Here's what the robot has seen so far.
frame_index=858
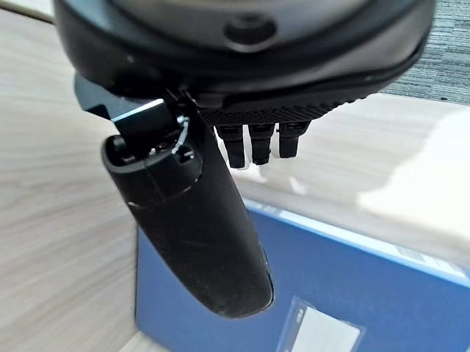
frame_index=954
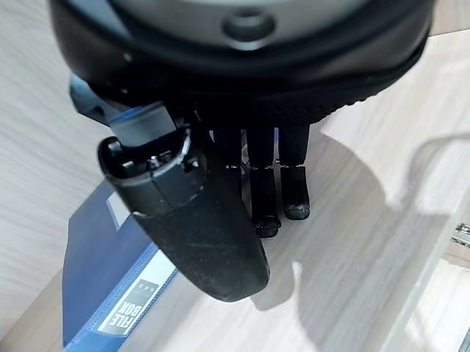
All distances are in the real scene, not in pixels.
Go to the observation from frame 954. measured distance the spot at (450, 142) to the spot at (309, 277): 104 millimeters
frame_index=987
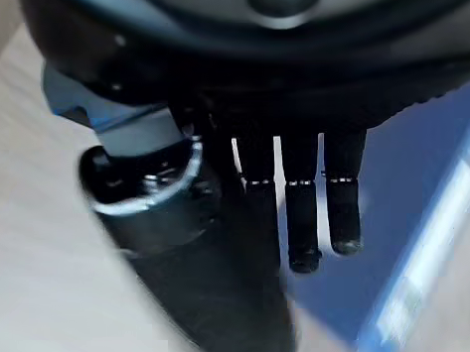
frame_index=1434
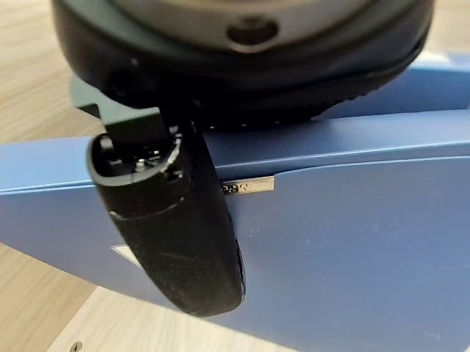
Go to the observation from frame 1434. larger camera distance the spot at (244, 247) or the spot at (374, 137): the spot at (244, 247)
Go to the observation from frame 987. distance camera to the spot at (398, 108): 68 millimeters
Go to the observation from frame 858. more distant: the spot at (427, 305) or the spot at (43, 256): the spot at (43, 256)
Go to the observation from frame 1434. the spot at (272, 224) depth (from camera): 93 millimeters
